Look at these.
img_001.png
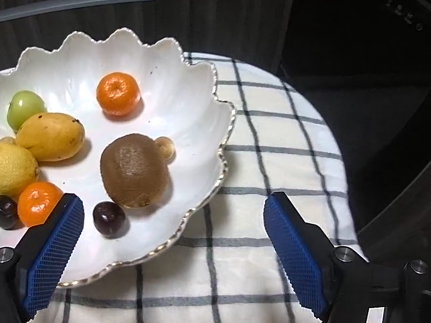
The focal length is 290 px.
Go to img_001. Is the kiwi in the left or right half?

left

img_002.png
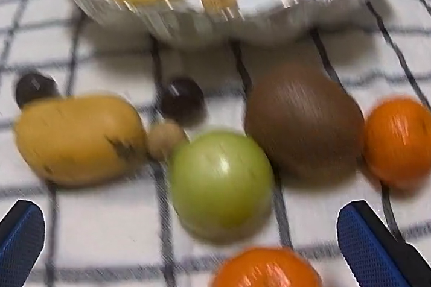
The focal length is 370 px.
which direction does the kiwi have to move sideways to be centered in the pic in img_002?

left

